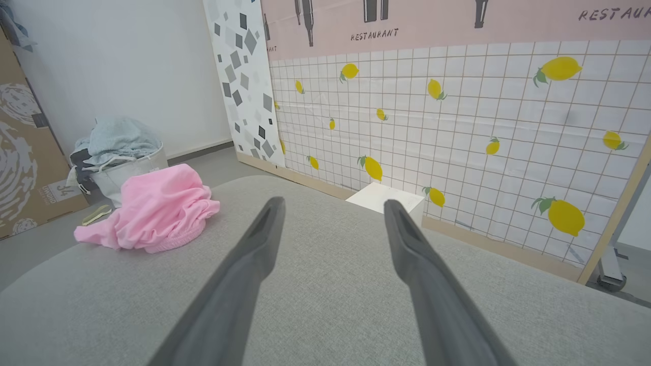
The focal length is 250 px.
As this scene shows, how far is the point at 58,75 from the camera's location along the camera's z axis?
1.29 metres

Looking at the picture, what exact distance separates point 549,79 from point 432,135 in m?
0.30

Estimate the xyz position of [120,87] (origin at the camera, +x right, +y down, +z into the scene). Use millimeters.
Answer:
(-1264, -579, 1495)

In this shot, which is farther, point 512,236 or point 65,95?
point 65,95

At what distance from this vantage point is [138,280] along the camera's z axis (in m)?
0.31

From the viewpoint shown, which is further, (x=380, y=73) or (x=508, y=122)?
(x=380, y=73)

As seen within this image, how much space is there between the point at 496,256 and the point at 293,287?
0.848 feet

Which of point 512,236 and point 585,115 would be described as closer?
point 585,115

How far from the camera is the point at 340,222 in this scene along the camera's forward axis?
396 millimetres

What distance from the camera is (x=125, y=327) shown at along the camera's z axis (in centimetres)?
25.6

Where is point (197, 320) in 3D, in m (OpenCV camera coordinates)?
(-0.031, 0.034, 0.060)

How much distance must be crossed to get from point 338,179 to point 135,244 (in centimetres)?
84.6

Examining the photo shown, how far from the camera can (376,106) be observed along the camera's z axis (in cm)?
85.8

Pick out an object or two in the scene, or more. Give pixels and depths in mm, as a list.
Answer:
- lemon-patterned wall [457, 112]: 696 mm

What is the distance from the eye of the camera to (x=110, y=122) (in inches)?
47.39

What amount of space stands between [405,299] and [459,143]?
59.9cm

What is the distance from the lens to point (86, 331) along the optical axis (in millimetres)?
256

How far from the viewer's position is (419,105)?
2.495 feet
